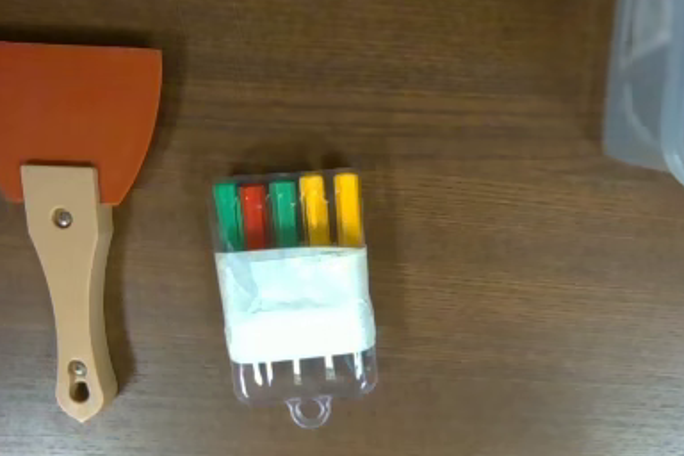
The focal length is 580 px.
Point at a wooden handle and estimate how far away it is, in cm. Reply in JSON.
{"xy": [70, 218], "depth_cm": 27.2}
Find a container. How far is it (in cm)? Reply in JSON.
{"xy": [287, 216], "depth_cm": 27.3}
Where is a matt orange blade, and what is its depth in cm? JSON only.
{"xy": [54, 102], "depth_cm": 26.0}
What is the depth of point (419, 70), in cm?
27.2
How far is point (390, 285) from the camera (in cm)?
29.7
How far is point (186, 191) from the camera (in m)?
0.28
